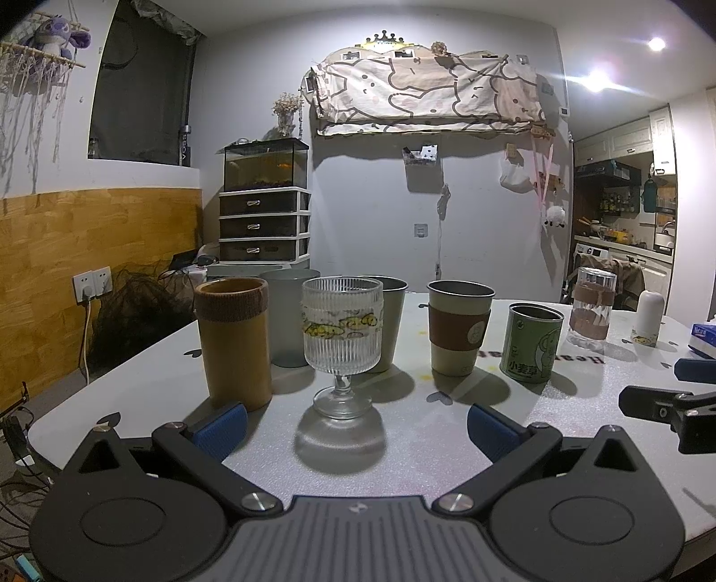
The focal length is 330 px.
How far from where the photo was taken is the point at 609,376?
370mm

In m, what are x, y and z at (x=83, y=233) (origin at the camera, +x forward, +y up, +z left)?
(0.752, 0.291, 0.851)

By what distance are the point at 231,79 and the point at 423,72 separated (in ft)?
2.89

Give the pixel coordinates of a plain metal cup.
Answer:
[389, 323]

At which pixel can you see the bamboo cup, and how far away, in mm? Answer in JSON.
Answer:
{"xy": [233, 340], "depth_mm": 280}

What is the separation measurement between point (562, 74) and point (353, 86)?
94.3 centimetres

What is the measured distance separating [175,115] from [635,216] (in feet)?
11.75

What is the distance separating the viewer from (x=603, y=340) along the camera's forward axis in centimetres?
45.8

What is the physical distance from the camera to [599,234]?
7.809ft

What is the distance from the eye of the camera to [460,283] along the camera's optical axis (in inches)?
16.00

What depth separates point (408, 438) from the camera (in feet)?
0.91

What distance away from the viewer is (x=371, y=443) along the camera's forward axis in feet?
0.89

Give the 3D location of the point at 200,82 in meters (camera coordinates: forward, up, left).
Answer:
(1.186, 1.211, 0.776)

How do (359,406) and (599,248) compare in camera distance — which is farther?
(599,248)

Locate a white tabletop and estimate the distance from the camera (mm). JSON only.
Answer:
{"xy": [134, 390], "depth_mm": 328}

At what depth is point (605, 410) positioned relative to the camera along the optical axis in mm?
295

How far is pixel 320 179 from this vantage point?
128.9 centimetres

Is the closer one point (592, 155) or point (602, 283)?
point (602, 283)

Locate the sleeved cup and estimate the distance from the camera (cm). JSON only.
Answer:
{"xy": [459, 331], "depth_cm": 36.2}

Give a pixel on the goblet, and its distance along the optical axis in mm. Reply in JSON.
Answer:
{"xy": [343, 345], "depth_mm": 275}

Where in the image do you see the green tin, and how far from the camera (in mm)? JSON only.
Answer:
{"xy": [533, 343], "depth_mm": 354}

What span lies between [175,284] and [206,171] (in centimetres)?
62.0

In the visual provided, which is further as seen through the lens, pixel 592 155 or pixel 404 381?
pixel 592 155
